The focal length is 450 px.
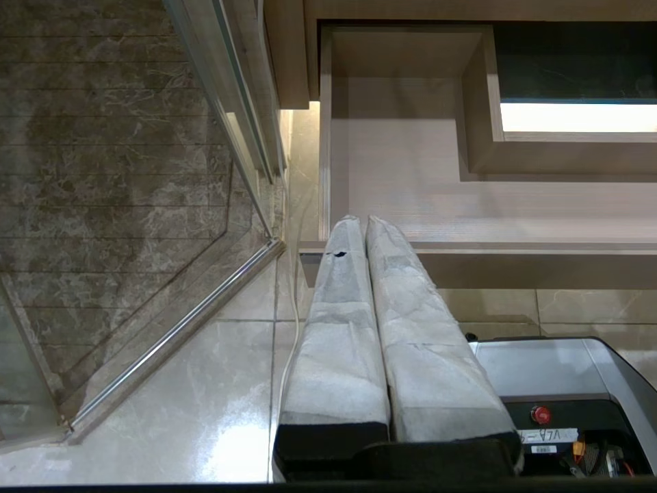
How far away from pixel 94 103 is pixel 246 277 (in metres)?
0.546

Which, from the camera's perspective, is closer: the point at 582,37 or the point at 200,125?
the point at 582,37

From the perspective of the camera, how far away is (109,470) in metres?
0.817

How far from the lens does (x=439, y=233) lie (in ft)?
2.347

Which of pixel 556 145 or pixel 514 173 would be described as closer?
pixel 556 145

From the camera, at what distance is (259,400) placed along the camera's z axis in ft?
2.842

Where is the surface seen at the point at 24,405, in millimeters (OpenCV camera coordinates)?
(-540, 283, 773)

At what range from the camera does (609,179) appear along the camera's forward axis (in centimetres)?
75.2

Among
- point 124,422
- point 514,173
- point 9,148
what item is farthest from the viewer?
point 9,148

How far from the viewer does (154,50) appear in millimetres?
1062

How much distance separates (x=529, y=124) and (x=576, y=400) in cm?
45.9

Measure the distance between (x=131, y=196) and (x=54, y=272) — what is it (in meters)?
0.218

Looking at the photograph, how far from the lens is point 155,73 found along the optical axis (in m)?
1.045

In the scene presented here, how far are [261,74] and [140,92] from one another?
521 millimetres

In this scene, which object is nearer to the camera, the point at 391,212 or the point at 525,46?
the point at 391,212

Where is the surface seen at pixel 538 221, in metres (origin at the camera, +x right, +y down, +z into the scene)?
(0.342, -0.042, 0.731)

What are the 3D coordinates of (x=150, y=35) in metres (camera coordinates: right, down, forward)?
(-0.436, -0.515, 1.075)

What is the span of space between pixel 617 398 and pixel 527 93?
528 mm

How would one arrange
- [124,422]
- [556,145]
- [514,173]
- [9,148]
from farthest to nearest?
[9,148], [124,422], [514,173], [556,145]

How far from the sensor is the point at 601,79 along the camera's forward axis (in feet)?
2.651

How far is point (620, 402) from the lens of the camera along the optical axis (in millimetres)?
683

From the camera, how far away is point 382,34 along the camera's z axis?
67.9 cm

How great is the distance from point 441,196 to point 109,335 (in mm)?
689
